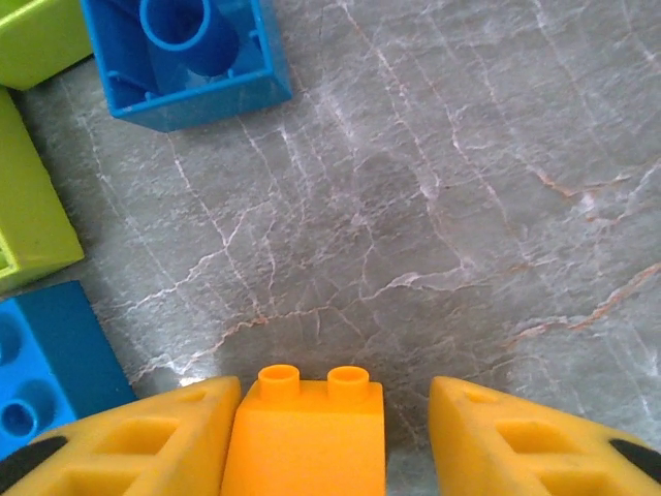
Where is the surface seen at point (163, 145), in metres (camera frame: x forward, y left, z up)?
(0.098, 0.041, 0.024)

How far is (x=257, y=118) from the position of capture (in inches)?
3.73

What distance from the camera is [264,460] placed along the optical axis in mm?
78

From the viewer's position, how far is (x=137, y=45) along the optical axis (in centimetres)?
8.4

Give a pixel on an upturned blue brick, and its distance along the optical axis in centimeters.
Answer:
(186, 52), 7.4 centimeters

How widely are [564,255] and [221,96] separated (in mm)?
81

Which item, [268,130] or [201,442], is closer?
[201,442]

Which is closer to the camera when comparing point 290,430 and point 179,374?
point 290,430

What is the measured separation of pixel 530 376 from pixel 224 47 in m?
0.100

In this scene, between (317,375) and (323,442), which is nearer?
(323,442)

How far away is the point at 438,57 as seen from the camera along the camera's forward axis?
0.090 metres

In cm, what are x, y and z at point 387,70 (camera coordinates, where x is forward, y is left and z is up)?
(9.1, -1.2, 3.9)

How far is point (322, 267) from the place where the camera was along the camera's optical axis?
9.7 centimetres

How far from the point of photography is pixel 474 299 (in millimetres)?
94

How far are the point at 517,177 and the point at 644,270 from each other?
1.39 inches

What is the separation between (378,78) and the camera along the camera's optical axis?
0.091m

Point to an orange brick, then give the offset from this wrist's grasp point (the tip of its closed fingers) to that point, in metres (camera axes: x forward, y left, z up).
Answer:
[304,438], offset (-0.015, 0.006, -0.003)

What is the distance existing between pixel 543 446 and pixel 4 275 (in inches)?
4.21

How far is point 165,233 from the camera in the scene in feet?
0.327
